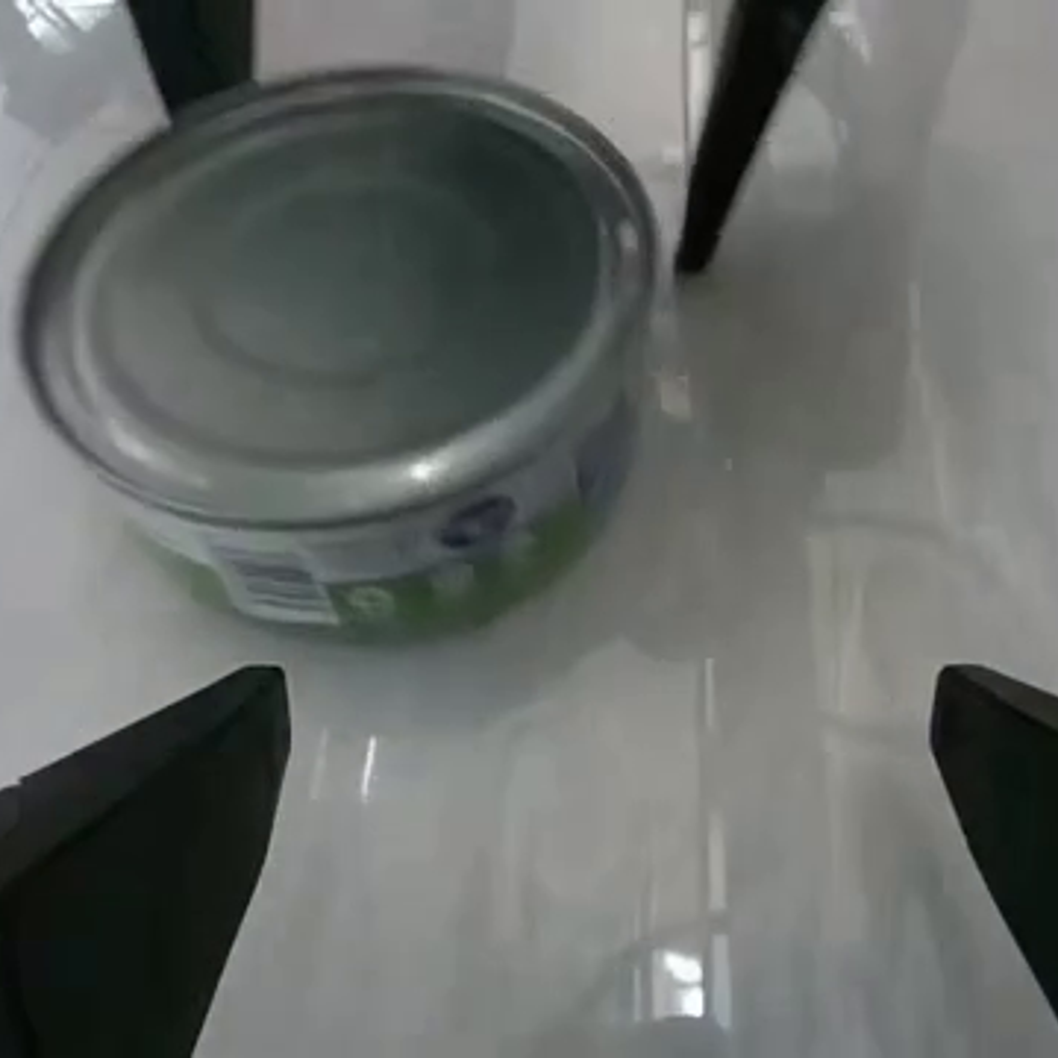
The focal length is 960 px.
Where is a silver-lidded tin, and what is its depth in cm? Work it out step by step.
Position in the image: (339, 283)
Opposite edges: (27, 294), (627, 390)
Apparent size = √((627 - 27)² + (390 - 294)²) = 608 px
Actual size ≈ 8.1 cm
Distance = focal length · actual size / apparent size = 960 · 8.1 / 608 = 12.8 cm
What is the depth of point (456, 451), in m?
0.11
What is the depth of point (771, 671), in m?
0.13
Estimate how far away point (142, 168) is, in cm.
13.7
